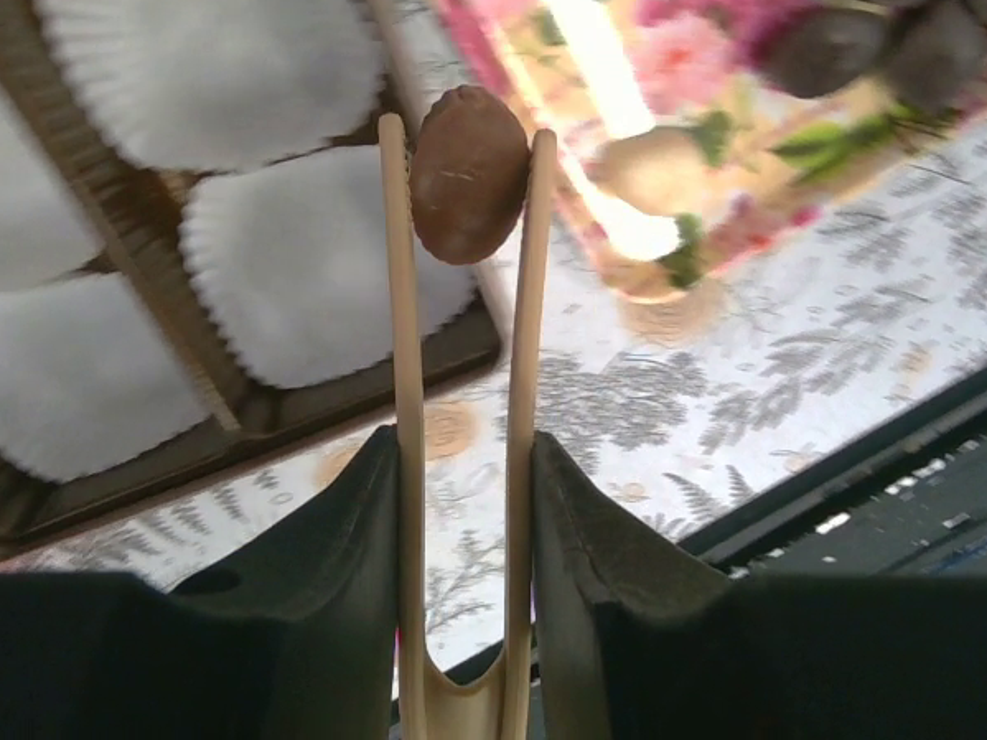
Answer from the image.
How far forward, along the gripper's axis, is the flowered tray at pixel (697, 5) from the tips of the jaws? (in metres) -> 0.146 m more.
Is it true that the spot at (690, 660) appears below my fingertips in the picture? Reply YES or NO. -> YES.
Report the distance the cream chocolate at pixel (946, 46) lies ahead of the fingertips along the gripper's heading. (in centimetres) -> 13.0 cm or so.
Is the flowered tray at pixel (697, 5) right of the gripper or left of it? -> It's right for the flowered tray at pixel (697, 5).
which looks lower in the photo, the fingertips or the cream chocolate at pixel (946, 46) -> In the photo, the fingertips appear lower than the cream chocolate at pixel (946, 46).
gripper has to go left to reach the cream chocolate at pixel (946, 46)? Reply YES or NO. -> NO.
